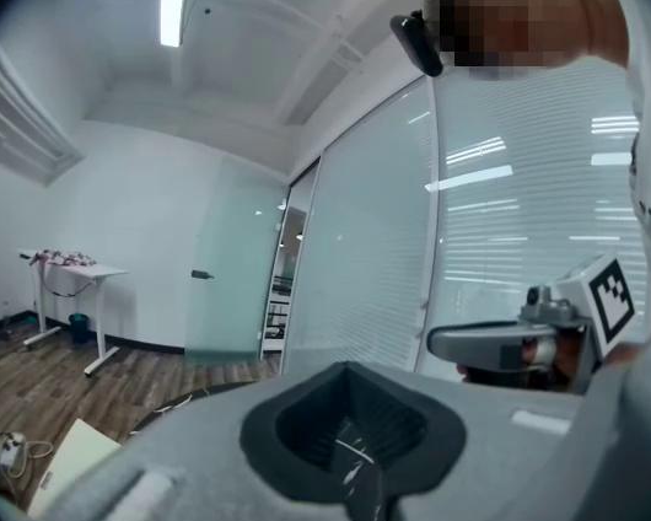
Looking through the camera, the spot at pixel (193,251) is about 1.7 m away.
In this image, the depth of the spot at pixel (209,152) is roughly 1.8 m.
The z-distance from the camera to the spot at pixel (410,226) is 0.6 m.
